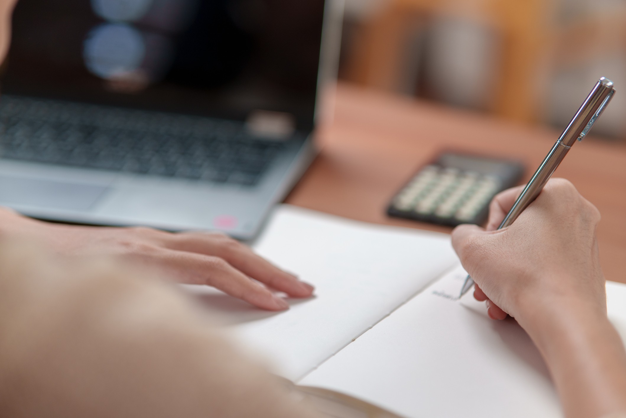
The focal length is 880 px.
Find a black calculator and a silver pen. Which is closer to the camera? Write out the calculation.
Black calculator: at (455, 189), depth: about 58.0 cm
Silver pen: at (559, 154), depth: about 41.8 cm
Comparison: 41.8 < 58.0
Closer: silver pen
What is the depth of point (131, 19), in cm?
64.7
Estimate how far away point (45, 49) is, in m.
0.652
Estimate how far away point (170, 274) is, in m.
0.447
